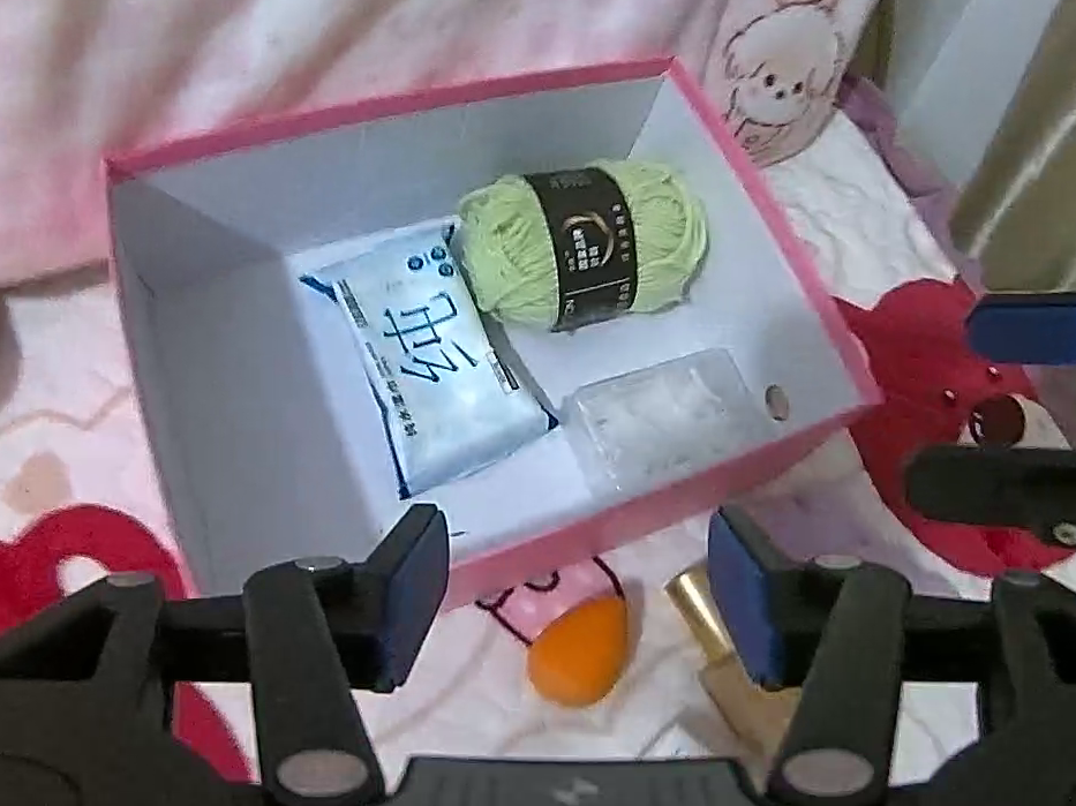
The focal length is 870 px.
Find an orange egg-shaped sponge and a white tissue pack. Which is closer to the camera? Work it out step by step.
Orange egg-shaped sponge: at (574, 650), depth ≈ 35.3 cm
White tissue pack: at (434, 374), depth ≈ 41.5 cm
Compare the depths: 35.3 < 41.5
Answer: orange egg-shaped sponge
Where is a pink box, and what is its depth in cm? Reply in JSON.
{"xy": [814, 316], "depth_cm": 37.8}
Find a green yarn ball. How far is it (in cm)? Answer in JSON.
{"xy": [584, 247], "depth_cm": 40.6}
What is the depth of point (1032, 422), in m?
0.497
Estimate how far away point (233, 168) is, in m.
0.362
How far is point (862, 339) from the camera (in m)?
0.499
